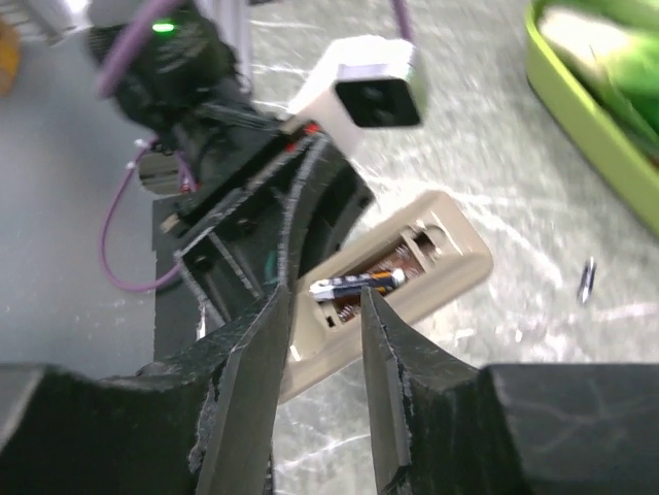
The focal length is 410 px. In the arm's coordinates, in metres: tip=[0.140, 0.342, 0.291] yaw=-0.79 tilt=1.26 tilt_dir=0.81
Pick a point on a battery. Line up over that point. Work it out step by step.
Battery: at (331, 289)
Where the gripper would land: (336, 321)
Offset right in the picture ≈ -0.001 m
Offset up in the picture ≈ 0.014 m
Picture right, in the arm's axes = (cos(yaw), sin(yaw)) = (cos(-0.79), sin(-0.79)) = (0.704, -0.710)
Picture up, in the arm's axes = (-sin(yaw), cos(yaw)) = (0.710, 0.704)
Move = offset right × picture right + offset up × picture up = -0.001 × (0.704, -0.710) + 0.014 × (0.710, 0.704) = (0.009, 0.011) m
New position = tip + move = (0.140, 0.342) + (0.009, 0.011) = (0.149, 0.353) m
Length of the move = √(0.009² + 0.011²) = 0.014 m
Already lined up (within 0.02 m)? 0.014 < 0.02, so yes
